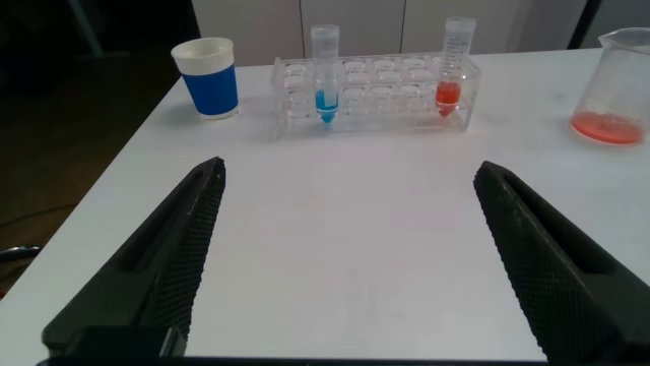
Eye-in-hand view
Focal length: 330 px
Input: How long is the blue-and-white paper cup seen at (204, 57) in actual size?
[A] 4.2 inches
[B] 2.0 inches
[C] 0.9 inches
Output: A
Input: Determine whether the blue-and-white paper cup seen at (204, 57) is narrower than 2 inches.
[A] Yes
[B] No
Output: B
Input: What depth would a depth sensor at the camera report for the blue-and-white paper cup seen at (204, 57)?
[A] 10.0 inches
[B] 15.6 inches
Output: B
